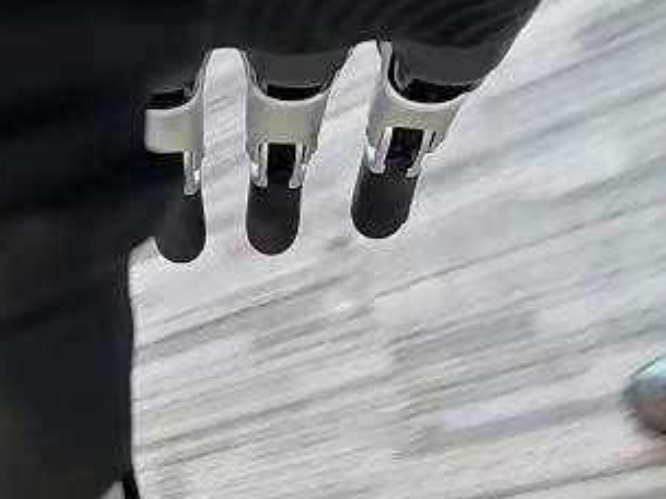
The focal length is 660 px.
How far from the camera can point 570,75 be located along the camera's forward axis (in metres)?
0.62

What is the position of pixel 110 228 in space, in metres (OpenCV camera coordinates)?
(-0.021, -0.002, 0.060)

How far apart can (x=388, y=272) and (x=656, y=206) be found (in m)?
0.21

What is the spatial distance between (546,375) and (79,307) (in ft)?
1.83

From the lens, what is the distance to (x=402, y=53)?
122 millimetres

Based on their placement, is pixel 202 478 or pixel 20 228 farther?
pixel 202 478

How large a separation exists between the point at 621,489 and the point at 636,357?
10.2 cm

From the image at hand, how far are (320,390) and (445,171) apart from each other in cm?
22.9

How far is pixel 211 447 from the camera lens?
0.64 meters

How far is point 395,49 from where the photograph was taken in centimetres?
12.5

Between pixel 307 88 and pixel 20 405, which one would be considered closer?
pixel 20 405

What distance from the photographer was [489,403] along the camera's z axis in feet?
1.91

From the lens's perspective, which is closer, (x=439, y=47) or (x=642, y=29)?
(x=439, y=47)

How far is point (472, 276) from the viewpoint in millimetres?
604

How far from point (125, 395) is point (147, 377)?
0.65 metres

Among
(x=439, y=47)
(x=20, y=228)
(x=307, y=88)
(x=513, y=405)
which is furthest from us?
(x=513, y=405)

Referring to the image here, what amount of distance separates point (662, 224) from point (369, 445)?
11.67 inches

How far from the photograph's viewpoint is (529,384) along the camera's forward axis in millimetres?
576

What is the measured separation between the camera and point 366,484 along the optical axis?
595mm

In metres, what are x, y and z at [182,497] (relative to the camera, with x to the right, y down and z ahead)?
(-0.151, 0.254, 0.643)

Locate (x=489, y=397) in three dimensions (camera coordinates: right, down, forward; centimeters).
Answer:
(12.9, 12.6, 58.2)

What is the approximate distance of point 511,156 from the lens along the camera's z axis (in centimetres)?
61.8

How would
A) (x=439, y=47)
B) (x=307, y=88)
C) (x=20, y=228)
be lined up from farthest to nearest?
1. (x=307, y=88)
2. (x=439, y=47)
3. (x=20, y=228)
